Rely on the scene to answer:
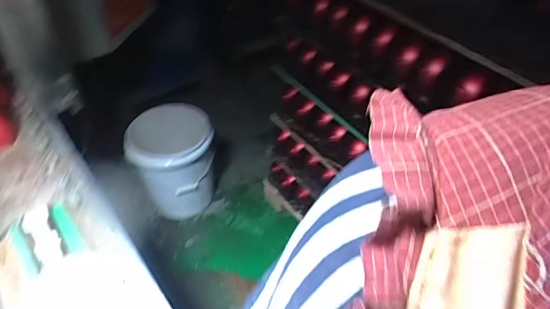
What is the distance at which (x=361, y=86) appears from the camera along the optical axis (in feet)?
3.498

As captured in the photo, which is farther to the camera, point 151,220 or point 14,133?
point 151,220

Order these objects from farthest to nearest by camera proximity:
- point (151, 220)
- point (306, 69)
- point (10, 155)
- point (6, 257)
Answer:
point (151, 220)
point (306, 69)
point (10, 155)
point (6, 257)

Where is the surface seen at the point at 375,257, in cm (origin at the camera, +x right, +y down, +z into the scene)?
(4.0, 4.1, 16.6)

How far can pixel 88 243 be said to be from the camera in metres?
0.801

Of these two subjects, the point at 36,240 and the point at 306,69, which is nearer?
the point at 36,240

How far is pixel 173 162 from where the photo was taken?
56.53 inches

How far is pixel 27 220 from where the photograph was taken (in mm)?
850

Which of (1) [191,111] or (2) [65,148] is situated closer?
(2) [65,148]

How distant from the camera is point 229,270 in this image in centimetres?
151.4

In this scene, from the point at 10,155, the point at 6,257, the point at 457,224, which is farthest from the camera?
the point at 10,155

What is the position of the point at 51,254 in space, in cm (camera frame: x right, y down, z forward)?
(-42.3, 18.8, 78.9)

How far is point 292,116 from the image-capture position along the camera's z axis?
1.342 m

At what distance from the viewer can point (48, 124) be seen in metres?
1.042

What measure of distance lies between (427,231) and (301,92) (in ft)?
3.765

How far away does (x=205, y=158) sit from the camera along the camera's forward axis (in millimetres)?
1512

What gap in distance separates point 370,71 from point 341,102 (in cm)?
14.2

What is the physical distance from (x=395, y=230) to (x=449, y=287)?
0.111 ft

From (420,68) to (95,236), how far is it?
73.3 centimetres

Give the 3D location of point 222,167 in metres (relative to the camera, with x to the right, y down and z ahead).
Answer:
(-0.214, 0.051, 1.689)

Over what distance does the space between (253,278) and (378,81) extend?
86.9 cm

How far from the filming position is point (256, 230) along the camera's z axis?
1.638 meters

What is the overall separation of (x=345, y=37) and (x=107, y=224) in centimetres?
70.9
